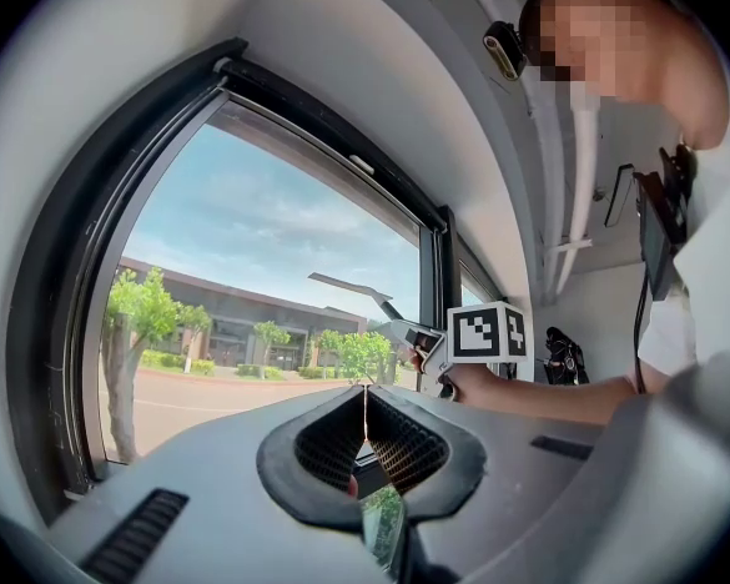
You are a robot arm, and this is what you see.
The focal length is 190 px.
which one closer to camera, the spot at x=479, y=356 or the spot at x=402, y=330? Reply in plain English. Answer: Looks like the spot at x=479, y=356.
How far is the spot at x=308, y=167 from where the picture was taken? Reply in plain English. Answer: Maybe 17.1 inches.
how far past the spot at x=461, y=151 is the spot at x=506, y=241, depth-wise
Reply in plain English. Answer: Approximately 16.4 inches.
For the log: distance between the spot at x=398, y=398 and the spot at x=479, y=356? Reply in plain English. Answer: That's roughly 5.3 inches.
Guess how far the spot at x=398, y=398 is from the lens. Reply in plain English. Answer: It's roughly 3.6 inches from the lens.
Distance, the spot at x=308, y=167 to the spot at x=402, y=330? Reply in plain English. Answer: It comes to 18.2 inches.
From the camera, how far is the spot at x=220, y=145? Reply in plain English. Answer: Its depth is about 11.1 inches.
